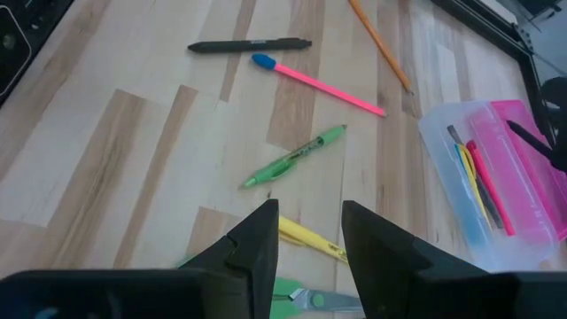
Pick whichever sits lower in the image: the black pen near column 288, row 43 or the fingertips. the fingertips
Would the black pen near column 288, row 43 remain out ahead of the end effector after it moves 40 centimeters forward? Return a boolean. false
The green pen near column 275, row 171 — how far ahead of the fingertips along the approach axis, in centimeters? 14.1
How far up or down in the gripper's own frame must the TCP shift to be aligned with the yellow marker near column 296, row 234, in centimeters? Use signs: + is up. -8.8
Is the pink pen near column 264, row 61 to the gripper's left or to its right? left
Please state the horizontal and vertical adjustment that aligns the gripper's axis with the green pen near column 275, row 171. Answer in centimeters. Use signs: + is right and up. [-1.9, -4.2]
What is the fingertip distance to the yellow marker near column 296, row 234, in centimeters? 14.3
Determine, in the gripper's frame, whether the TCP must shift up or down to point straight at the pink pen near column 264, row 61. up
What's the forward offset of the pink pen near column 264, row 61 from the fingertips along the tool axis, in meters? 0.214
